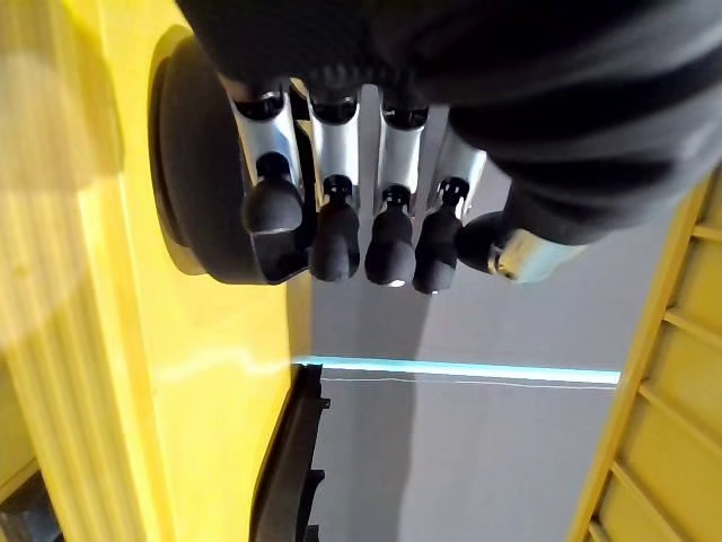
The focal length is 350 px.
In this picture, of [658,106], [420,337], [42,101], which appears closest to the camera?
[658,106]

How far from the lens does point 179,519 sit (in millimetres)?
211

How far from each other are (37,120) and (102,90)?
0.03 metres

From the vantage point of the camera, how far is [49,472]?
17.9 cm

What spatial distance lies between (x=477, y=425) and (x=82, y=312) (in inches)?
43.92

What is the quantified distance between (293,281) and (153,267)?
1.011ft

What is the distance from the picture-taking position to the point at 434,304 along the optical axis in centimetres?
95.9

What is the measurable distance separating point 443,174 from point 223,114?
0.11 metres

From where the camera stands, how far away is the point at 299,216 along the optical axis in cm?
11.0

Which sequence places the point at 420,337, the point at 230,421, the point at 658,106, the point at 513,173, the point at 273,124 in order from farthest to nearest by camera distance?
the point at 420,337
the point at 230,421
the point at 273,124
the point at 513,173
the point at 658,106

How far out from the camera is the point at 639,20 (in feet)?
0.13

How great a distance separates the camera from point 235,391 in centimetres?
29.4

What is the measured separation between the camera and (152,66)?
0.559 ft

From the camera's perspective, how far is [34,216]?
0.14m

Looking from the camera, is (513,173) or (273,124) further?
(273,124)

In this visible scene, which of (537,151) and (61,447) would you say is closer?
(537,151)

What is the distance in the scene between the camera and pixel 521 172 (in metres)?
0.07

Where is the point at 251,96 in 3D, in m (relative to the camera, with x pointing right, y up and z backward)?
(-0.030, 0.050, -0.091)

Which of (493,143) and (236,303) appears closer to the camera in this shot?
(493,143)

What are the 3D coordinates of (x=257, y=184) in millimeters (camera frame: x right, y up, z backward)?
(-34, 32, -107)

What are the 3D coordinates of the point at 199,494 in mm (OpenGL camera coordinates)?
(-113, -135, -236)

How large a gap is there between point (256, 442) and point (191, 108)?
304mm

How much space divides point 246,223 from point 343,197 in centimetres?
3.5
